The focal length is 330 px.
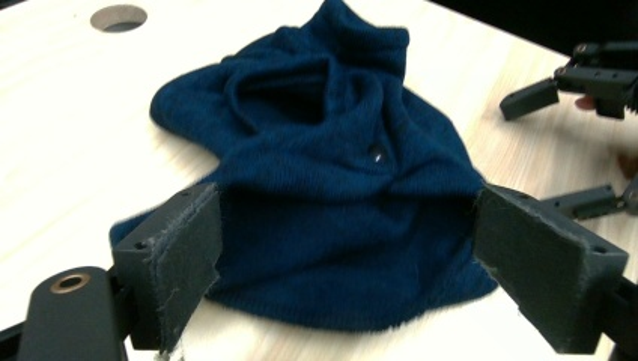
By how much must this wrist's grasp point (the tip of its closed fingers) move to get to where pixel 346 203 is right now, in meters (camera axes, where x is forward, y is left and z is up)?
(0.057, -0.005, -0.005)

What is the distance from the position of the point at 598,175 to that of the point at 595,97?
0.063 metres

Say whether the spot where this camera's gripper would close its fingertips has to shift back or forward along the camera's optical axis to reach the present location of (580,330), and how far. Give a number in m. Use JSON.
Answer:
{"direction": "back", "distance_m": 0.049}

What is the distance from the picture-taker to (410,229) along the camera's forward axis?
19.2 cm

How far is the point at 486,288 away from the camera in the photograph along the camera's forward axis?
0.597ft

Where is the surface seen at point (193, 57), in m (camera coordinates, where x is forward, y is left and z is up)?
(0.288, 0.111, 0.109)

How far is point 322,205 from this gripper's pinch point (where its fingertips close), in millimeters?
54

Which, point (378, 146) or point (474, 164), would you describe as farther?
point (474, 164)

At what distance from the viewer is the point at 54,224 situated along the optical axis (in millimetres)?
192

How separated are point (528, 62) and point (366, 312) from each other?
0.317m

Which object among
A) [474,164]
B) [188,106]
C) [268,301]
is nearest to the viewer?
[268,301]

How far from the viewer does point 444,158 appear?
0.182 metres

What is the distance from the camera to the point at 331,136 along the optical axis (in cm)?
17.0

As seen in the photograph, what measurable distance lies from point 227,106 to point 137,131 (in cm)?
8.0

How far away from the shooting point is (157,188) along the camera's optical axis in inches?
8.35

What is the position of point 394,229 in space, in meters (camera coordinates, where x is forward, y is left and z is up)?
(0.183, -0.042, -0.027)

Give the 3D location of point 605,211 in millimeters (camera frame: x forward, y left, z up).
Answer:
(198, -175, -19)

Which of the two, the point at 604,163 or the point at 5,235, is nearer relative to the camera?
the point at 5,235

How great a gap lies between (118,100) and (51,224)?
10.8 cm

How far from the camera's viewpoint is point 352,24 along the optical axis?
213mm

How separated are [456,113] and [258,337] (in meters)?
0.235

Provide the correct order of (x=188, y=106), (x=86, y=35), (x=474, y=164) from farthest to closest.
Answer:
(x=86, y=35), (x=474, y=164), (x=188, y=106)

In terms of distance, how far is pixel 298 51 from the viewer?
0.234 m

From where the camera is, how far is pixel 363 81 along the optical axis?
7.96 inches

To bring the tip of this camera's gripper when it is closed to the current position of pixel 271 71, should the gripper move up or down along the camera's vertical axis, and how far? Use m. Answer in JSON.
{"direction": "up", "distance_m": 0.076}

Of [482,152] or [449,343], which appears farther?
[482,152]

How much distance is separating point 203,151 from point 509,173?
0.754 feet
